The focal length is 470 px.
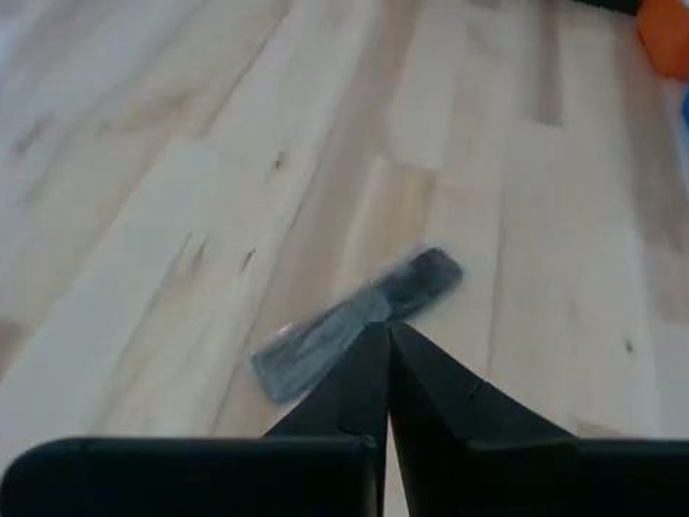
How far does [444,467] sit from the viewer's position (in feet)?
0.209

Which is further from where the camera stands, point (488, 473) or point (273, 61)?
point (273, 61)

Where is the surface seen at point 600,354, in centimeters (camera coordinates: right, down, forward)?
(13.8, 5.1, 24.6)

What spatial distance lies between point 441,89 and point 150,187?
23.4cm

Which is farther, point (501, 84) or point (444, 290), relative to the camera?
point (501, 84)

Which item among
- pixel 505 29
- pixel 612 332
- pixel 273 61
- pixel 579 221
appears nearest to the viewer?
pixel 612 332

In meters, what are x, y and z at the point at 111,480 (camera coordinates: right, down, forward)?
(-0.017, 0.017, 0.034)

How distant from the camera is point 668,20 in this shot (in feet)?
1.302

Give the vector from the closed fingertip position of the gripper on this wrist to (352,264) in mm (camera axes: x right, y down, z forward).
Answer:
(-7, -16, 157)

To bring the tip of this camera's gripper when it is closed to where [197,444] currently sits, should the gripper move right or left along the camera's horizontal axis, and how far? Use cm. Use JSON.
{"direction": "left", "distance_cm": 2.2}

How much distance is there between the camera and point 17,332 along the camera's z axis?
0.748 feet

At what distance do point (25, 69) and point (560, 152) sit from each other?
1.311 ft

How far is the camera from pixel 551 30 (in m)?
0.443

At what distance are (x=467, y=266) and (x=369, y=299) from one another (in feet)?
0.211

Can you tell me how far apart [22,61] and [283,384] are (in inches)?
12.73

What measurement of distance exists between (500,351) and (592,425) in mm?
55

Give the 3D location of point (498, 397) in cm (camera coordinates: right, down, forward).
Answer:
(2.3, 2.1, 6.8)

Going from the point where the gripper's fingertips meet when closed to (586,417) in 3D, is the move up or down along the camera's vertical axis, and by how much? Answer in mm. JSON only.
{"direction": "down", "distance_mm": 58}

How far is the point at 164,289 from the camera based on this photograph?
248 mm

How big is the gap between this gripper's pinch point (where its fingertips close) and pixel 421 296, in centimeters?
15.0

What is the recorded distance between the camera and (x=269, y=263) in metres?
0.263

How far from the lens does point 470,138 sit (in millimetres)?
340

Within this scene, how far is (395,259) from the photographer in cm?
27.2

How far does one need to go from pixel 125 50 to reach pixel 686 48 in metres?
0.459

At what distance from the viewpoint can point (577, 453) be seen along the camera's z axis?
0.034 m

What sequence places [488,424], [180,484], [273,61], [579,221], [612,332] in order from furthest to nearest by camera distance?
[273,61] → [579,221] → [612,332] → [488,424] → [180,484]

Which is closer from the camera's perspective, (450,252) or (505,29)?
(450,252)
